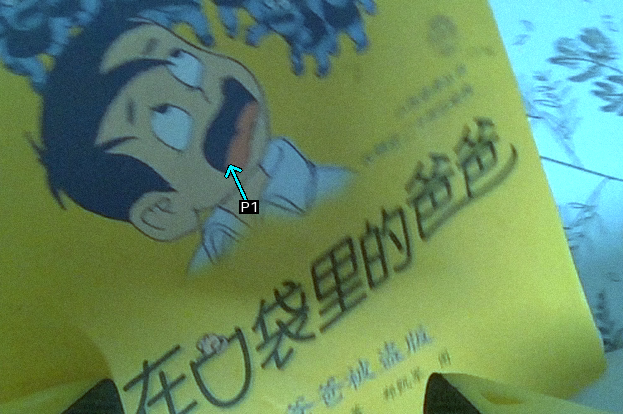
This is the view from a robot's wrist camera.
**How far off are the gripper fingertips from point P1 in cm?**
4.6 centimetres.

